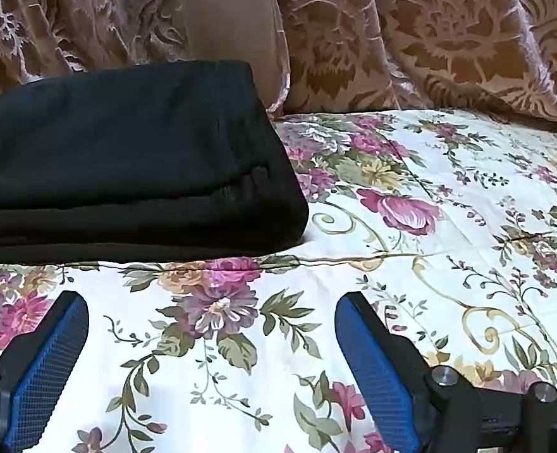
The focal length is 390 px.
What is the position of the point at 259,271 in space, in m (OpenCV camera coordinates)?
(-0.011, 0.026, 0.226)

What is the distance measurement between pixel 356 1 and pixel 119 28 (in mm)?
273

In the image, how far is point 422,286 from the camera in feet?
0.729

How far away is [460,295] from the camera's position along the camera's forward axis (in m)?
0.216

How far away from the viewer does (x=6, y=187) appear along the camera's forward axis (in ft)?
0.637

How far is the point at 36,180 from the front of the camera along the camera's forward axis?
0.667 ft

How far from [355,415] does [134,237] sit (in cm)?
15.3

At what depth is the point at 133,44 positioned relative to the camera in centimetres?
38.4

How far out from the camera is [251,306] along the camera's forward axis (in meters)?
0.202

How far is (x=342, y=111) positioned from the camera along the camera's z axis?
51.1cm

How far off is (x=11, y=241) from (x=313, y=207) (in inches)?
8.25

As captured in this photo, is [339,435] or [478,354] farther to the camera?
[478,354]

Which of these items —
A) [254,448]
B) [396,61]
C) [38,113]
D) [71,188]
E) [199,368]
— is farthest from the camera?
[396,61]

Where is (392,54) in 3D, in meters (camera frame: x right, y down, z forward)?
(0.168, -0.233, 0.492)

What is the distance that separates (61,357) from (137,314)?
0.100 meters

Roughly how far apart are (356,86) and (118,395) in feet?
1.488

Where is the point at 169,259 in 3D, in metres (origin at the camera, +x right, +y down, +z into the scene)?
(-0.064, 0.020, 0.225)

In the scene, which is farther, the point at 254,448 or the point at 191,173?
the point at 191,173

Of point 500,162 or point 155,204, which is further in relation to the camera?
point 500,162

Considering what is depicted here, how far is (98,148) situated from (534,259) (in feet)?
1.073

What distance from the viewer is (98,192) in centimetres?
20.7

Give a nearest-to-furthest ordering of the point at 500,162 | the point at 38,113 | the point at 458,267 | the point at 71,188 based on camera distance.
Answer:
the point at 71,188 < the point at 458,267 < the point at 38,113 < the point at 500,162

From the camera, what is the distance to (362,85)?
1.570 feet
